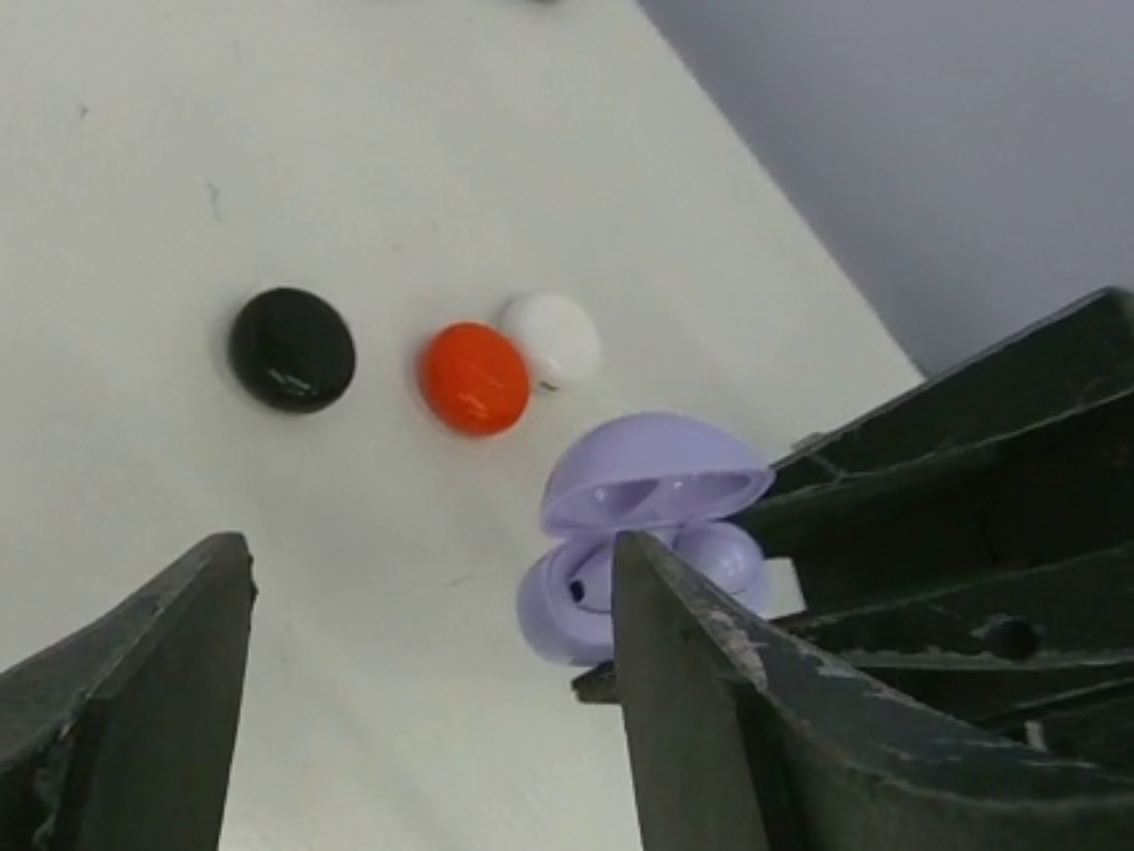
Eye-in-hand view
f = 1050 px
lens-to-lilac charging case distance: 18.3 cm
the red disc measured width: 4.7 cm
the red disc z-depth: 42.1 cm
